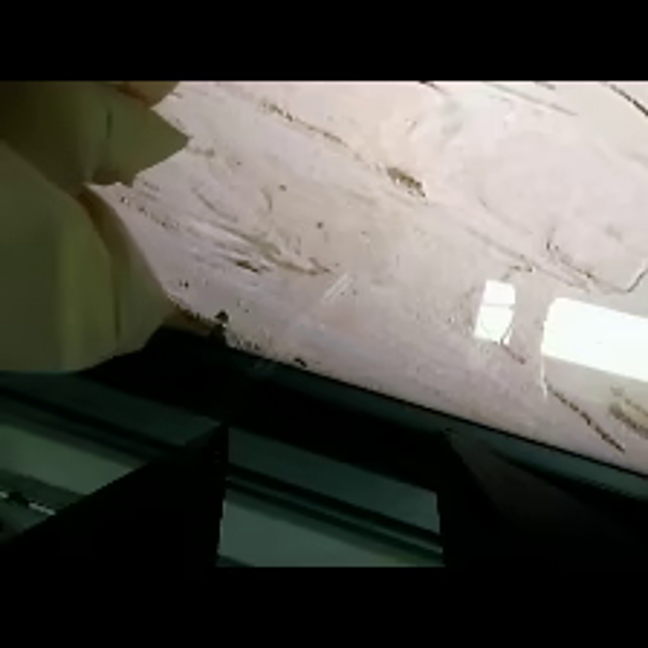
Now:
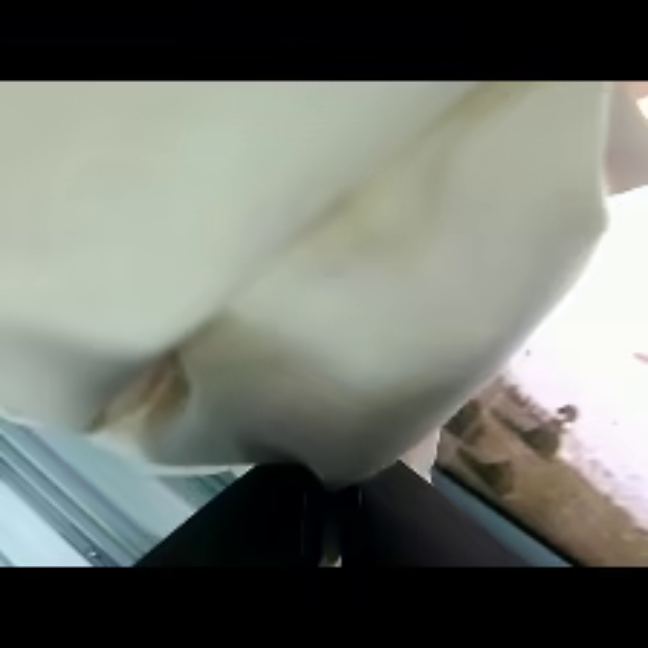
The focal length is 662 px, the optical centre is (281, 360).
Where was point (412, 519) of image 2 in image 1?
on the gripper
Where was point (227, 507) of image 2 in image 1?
on the gripper
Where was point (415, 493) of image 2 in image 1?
on the gripper
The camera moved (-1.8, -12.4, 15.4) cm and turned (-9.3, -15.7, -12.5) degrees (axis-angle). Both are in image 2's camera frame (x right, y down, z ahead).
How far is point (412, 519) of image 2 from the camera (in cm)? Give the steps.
Match in image 1: it moves with the camera, so can't triangulate
Estimated depth ≈ 11.8 cm
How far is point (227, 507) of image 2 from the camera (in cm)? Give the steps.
Match in image 1: it moves with the camera, so can't triangulate
Estimated depth ≈ 12.3 cm
